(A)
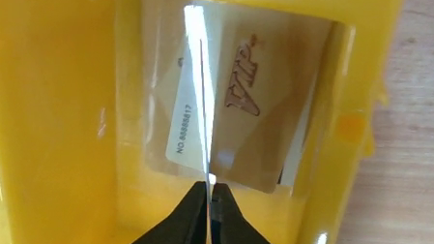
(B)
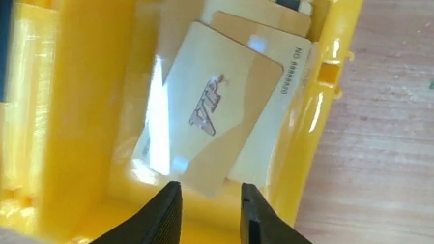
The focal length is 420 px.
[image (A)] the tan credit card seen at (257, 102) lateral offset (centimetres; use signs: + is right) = 2
